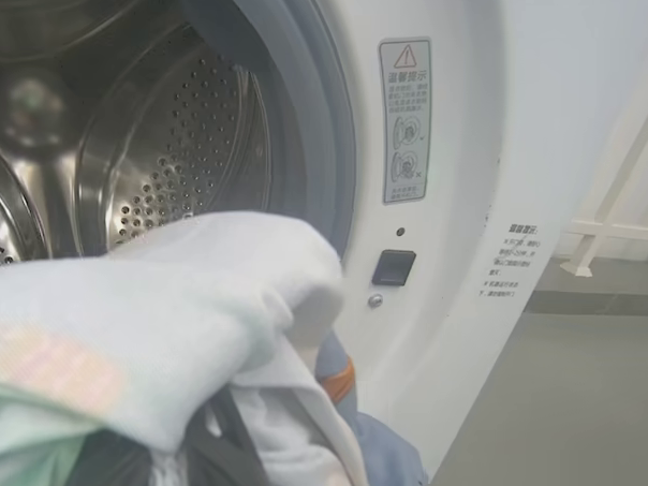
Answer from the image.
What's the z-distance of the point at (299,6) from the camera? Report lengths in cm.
22.3 cm
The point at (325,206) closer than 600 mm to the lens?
yes
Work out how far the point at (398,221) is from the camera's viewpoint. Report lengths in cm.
30.4 cm
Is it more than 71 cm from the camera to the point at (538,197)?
no
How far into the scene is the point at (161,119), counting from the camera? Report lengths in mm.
528 mm
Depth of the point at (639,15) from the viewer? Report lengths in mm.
289 mm
